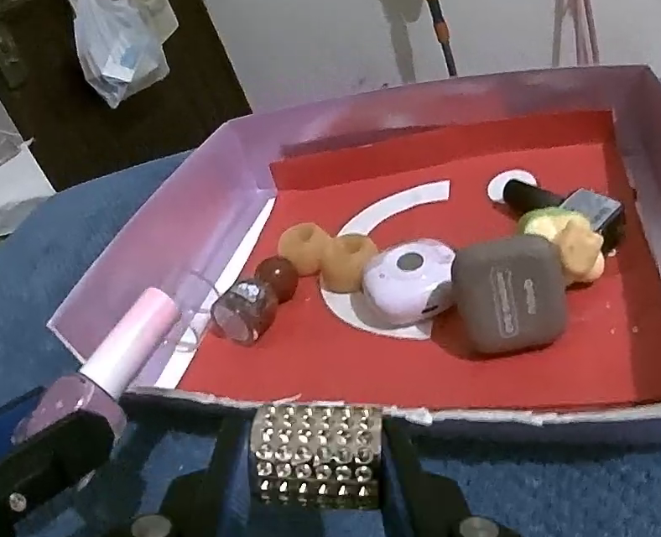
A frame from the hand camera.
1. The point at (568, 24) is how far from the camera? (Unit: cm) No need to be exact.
115 centimeters
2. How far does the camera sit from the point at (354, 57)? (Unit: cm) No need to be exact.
143 centimeters
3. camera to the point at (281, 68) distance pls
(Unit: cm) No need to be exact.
152 centimeters
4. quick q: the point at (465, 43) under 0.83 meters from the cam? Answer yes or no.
no
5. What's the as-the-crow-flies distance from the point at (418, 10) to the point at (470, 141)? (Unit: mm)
1128 millimeters
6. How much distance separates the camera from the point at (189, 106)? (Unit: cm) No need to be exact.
136 centimeters
